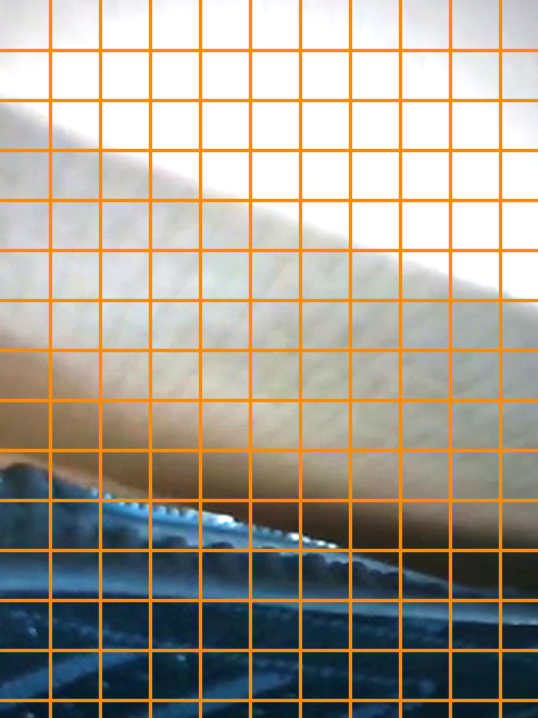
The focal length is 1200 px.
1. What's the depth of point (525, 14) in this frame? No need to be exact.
approximately 200 mm
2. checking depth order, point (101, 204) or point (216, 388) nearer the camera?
point (101, 204)
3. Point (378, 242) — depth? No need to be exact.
approximately 128 mm
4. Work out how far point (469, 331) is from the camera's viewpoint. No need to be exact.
approximately 139 mm
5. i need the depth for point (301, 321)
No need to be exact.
approximately 146 mm
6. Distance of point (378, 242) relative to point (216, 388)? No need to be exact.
approximately 50 mm
